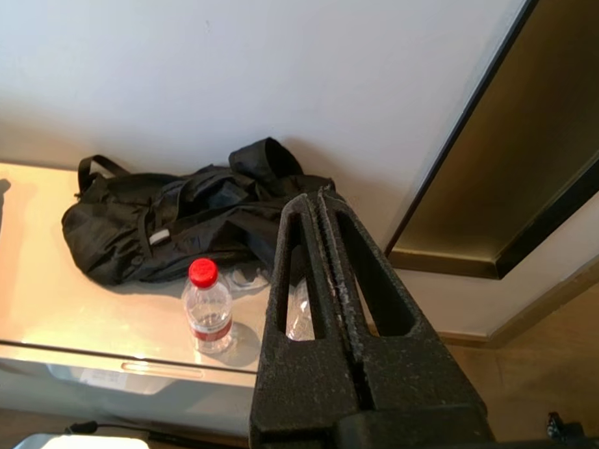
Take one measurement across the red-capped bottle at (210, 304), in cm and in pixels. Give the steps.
Actual span ≈ 5.9 cm
Endpoints: (186, 311), (233, 299)
Span in the image = √((233 - 186)² + (311 - 299)²) = 49 px
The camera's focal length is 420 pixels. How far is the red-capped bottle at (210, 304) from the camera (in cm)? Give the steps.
Depth = focal length · actual span / span in the image = 420 · 5.9 / 49 = 50.6 cm
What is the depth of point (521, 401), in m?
1.505
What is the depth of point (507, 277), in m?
1.059
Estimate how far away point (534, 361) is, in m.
1.597
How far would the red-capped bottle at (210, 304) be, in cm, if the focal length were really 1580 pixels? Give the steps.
Depth = focal length · actual span / span in the image = 1580 · 5.9 / 49 = 190.2 cm
